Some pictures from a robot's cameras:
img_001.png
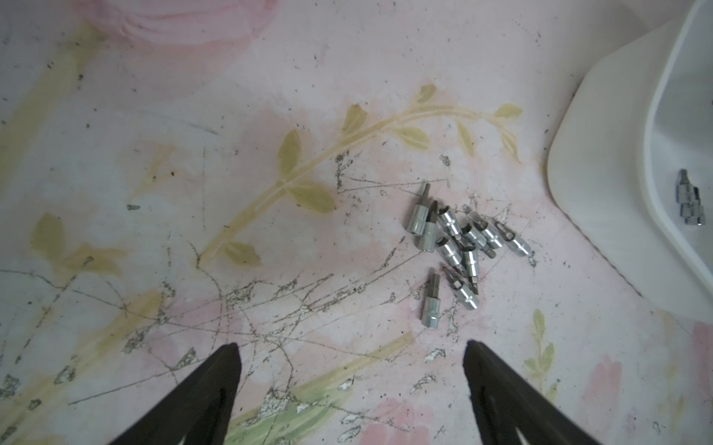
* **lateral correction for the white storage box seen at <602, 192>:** right
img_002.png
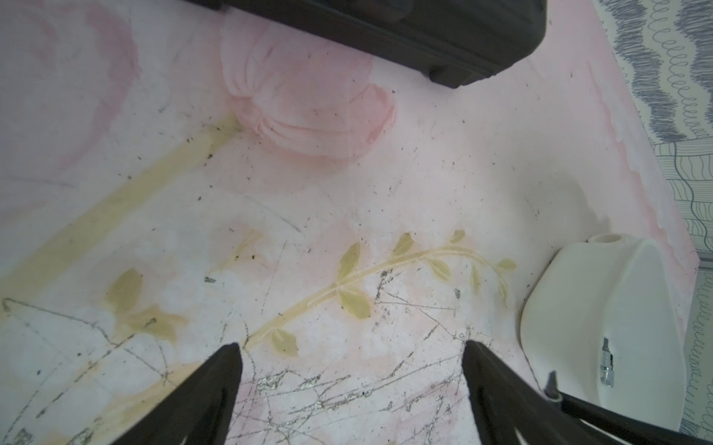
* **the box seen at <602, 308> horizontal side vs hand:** right
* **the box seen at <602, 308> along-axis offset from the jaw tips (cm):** 8
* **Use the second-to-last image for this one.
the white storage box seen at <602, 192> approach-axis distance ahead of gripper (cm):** 9
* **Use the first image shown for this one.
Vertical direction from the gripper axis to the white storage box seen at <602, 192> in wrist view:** up
